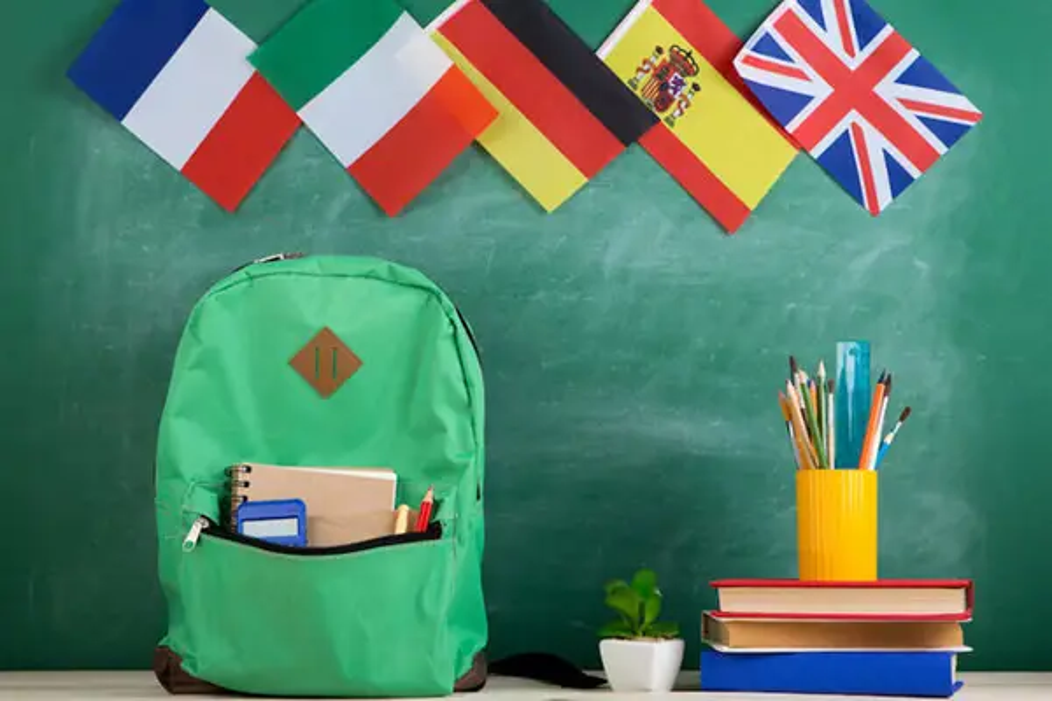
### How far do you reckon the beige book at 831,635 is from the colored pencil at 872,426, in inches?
8.4

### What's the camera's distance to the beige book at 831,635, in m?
1.888

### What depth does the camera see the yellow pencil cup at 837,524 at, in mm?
1956

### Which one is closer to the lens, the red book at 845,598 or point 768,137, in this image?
red book at 845,598

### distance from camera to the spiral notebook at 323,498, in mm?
1902

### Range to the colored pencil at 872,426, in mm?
1987

